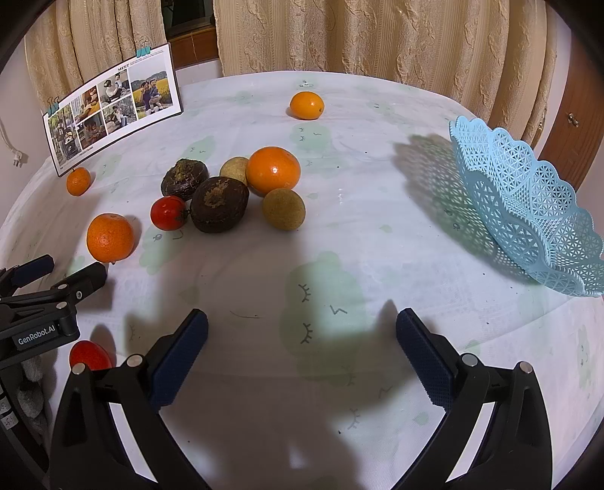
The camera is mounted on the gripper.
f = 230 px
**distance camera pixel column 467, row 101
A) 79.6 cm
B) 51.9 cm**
B

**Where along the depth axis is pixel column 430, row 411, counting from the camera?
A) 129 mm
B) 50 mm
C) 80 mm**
C

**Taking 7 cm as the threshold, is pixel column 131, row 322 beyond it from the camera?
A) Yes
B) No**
A

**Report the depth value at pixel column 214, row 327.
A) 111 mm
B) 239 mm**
A

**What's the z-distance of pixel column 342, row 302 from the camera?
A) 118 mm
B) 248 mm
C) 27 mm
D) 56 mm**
A

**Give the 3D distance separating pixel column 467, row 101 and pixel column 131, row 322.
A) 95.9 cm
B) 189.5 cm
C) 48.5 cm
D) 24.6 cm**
A

